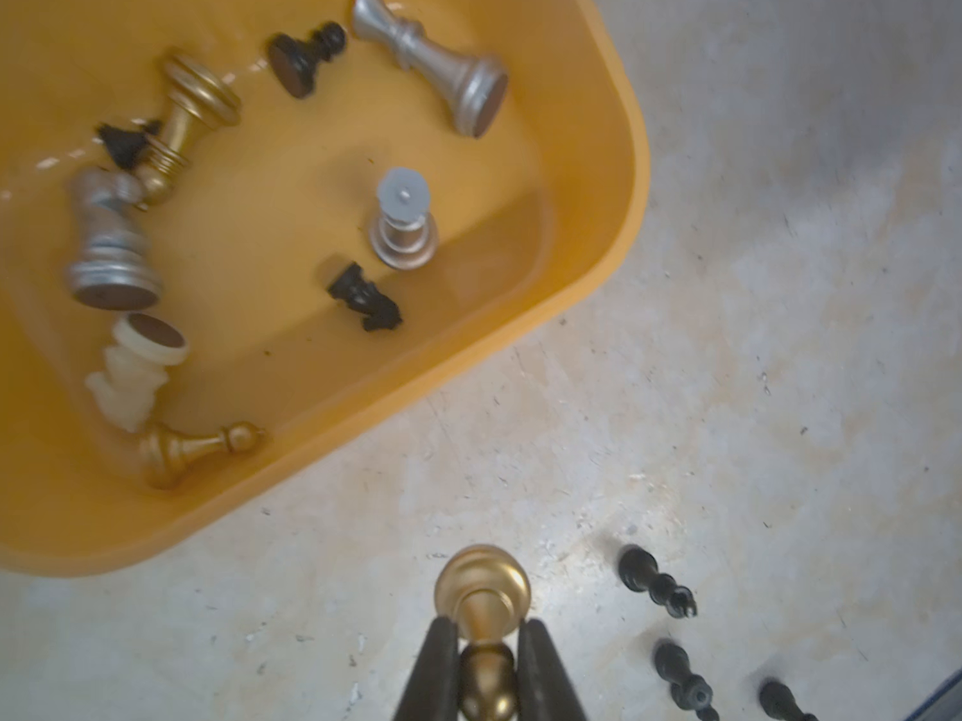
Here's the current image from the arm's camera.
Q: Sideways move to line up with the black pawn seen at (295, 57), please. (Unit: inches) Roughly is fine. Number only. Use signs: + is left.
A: 3
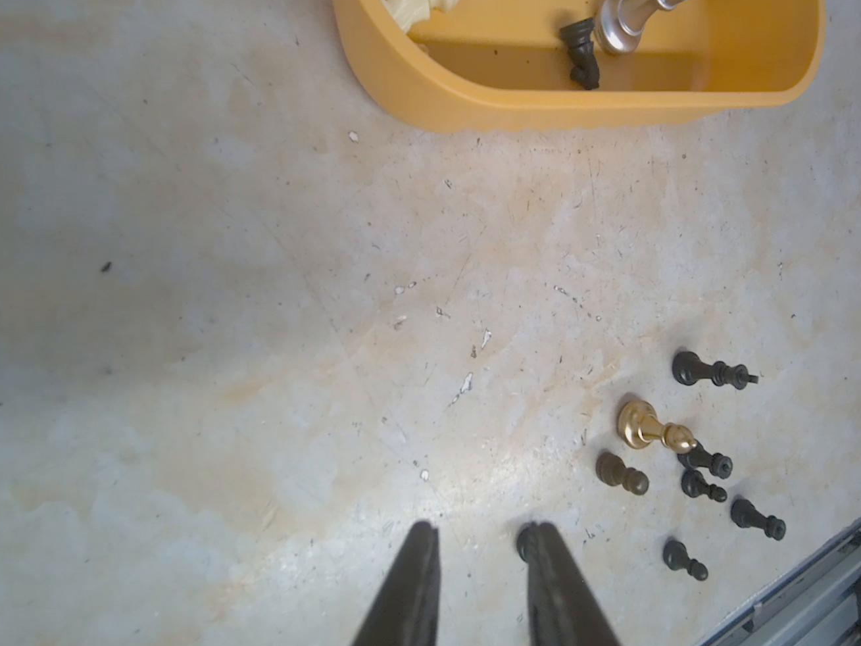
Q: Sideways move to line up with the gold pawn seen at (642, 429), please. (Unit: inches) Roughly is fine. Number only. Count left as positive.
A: -4
